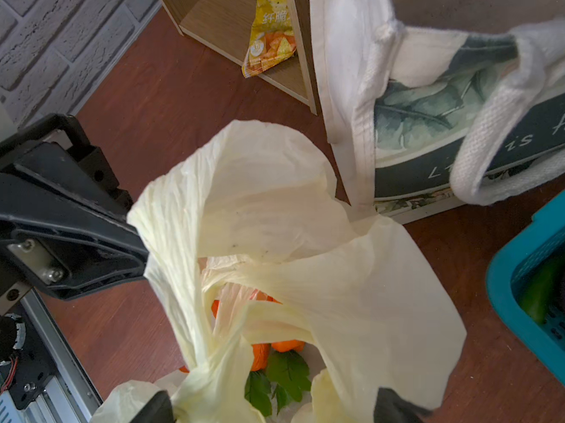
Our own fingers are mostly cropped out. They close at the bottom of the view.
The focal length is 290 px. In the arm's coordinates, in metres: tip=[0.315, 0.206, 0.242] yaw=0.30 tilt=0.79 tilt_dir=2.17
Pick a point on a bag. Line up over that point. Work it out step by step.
Bag: at (448, 102)
Where the gripper would land: (332, 352)
Gap right in the image ≈ 0.092 m
Gap up in the image ≈ 0.146 m
Image right, in the arm's axes = (cos(yaw), sin(yaw)) = (cos(0.30), sin(0.30)) = (0.955, 0.296)
Image up, in the arm's axes = (-sin(yaw), cos(yaw)) = (-0.296, 0.955)
Move = gap right × image right + gap up × image up = 0.092 × (0.955, 0.296) + 0.146 × (-0.296, 0.955) = (0.045, 0.167) m
Target = tip + move = (0.315, 0.206) + (0.045, 0.167) = (0.360, 0.373) m
Distance to move = √(0.045² + 0.167²) = 0.173 m
Lined up to begin with (within 0.02 m)? 0.173 ≥ 0.02, so no
